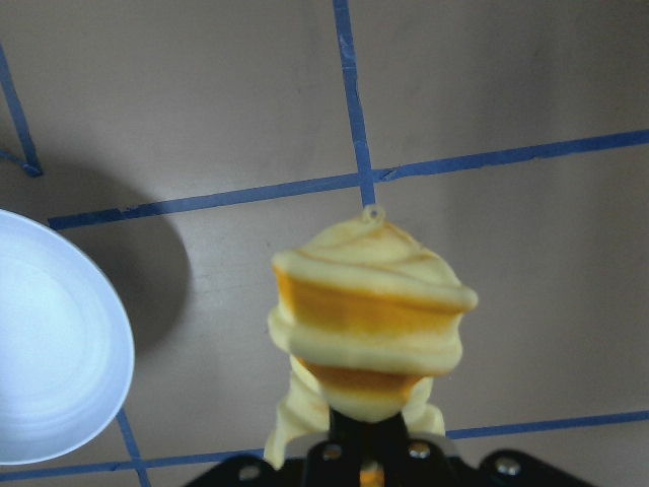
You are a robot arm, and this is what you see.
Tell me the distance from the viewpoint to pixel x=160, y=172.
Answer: About 35.3 centimetres.
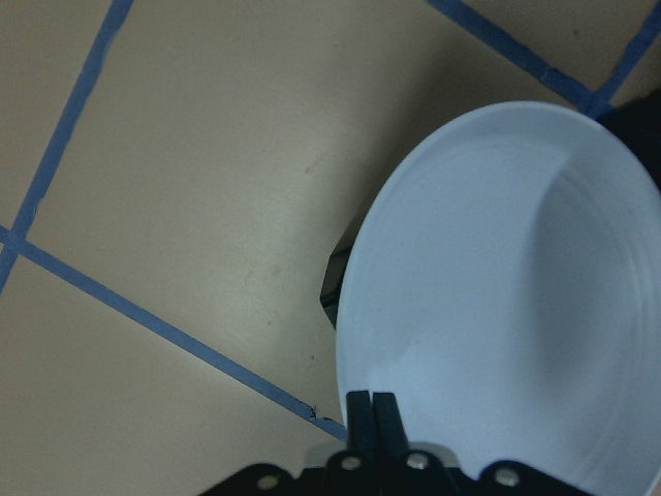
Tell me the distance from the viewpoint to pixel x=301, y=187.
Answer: About 26.7 centimetres.
